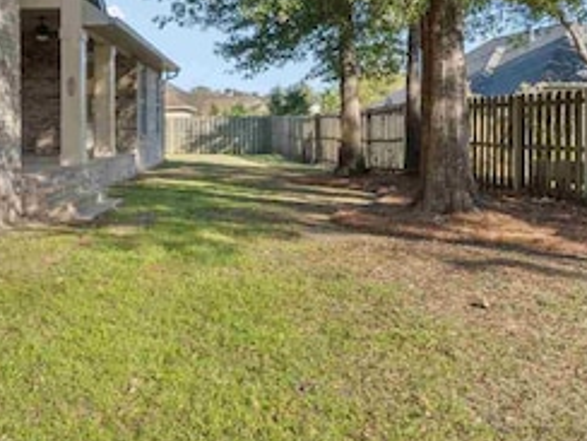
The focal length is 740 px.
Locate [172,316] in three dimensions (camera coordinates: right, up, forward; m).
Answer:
(-0.79, -0.60, 4.79)

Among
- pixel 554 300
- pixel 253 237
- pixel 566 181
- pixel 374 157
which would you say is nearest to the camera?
pixel 554 300

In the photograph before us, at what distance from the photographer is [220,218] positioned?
9106 mm

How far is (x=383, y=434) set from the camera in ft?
10.3

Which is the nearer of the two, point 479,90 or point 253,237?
point 253,237

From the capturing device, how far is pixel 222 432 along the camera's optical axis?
3.13 metres

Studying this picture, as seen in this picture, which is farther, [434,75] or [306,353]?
[434,75]

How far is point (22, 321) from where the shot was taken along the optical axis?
4.64 metres

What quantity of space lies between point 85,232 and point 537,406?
5726 millimetres

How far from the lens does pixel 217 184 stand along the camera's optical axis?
14165 millimetres

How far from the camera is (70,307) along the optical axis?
4.97 m

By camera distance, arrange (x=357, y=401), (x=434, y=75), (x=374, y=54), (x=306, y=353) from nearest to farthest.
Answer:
(x=357, y=401), (x=306, y=353), (x=434, y=75), (x=374, y=54)

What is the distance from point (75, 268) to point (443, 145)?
4.92 metres

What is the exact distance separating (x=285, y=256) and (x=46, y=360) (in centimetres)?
311

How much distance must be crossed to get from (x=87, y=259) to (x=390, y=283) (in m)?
2.68

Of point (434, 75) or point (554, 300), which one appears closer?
point (554, 300)

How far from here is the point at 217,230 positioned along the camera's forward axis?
817 centimetres

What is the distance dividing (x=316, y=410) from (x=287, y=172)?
609 inches

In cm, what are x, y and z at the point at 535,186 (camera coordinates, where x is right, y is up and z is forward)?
(370, 57, 1189)

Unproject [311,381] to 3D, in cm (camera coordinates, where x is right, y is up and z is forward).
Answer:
(7, -76, 370)

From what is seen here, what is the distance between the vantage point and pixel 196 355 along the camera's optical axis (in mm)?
4062

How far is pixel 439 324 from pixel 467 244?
2.93 meters

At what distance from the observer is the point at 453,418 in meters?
3.34
